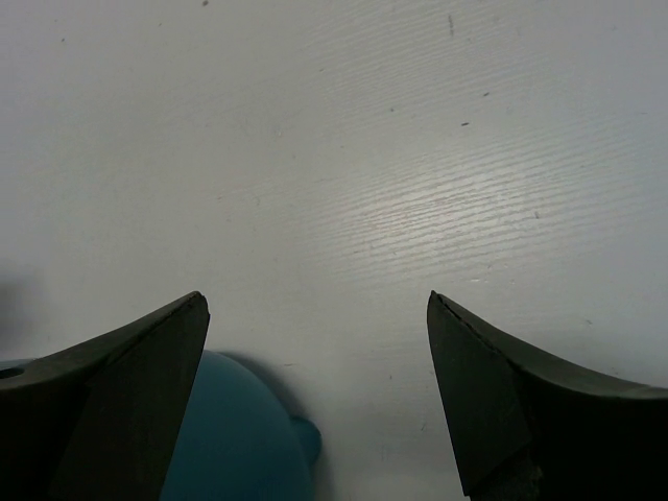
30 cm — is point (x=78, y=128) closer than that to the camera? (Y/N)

N

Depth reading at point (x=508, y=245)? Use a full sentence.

The depth of point (x=508, y=245) is 24.5 cm.

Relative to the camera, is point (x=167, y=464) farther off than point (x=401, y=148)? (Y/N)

N

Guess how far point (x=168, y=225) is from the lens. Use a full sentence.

The distance from the camera to point (x=168, y=225) is 36.7 cm.

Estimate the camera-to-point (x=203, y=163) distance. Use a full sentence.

The estimated depth of point (x=203, y=163) from the camera is 35.4 cm.

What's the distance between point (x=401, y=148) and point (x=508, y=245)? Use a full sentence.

In the real scene, point (x=401, y=148) and point (x=508, y=245) are separated by 9.5 cm, point to point.

